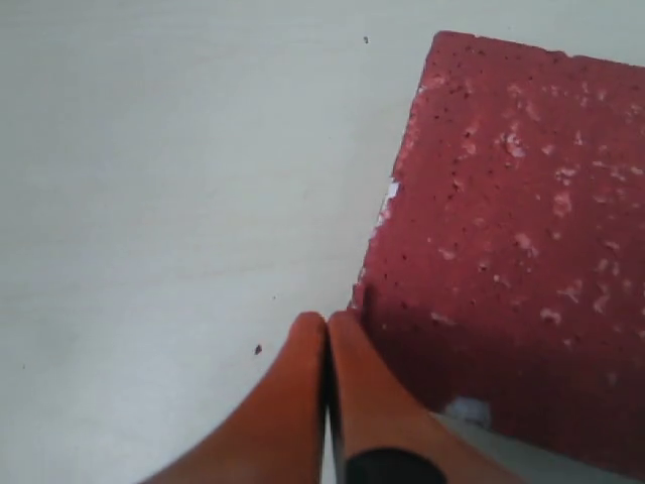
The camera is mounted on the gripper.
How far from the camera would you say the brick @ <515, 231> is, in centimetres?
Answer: 13.3 cm
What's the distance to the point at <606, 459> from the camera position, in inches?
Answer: 4.6 in
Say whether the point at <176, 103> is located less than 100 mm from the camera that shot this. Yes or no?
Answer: no
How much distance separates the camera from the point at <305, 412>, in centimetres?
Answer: 7.5 cm
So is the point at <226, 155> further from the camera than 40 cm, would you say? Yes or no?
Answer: no
